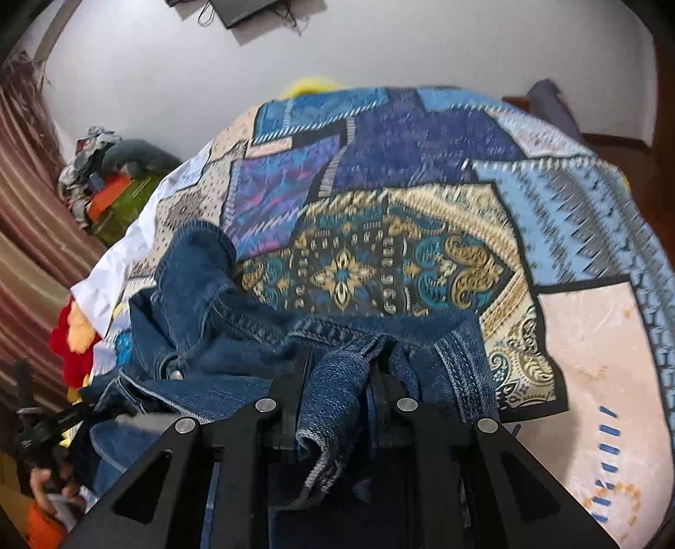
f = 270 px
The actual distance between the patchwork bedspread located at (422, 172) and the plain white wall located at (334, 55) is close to 1.074 m.
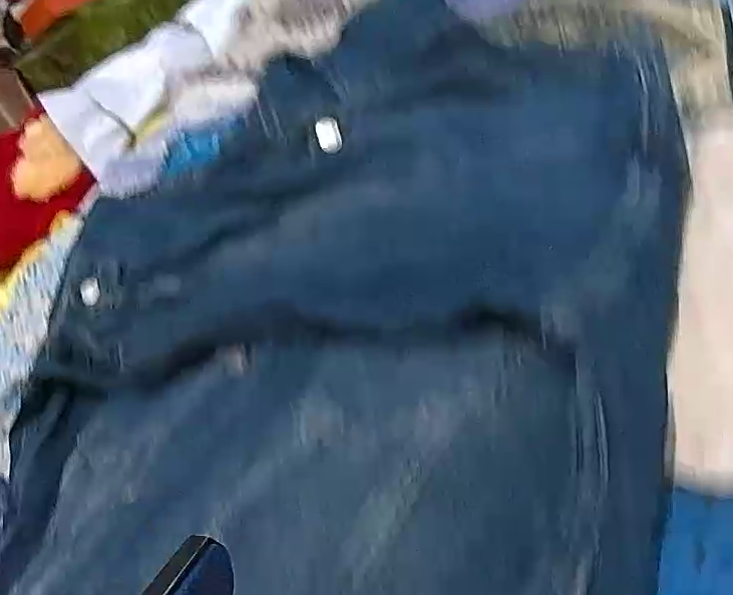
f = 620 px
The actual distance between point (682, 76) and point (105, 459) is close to 0.454 m.
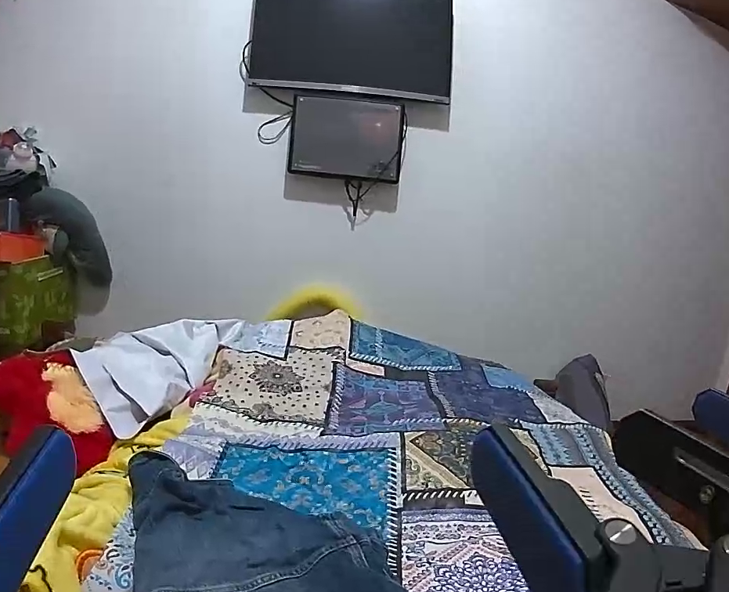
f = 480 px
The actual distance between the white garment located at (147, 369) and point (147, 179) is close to 1.140 m.
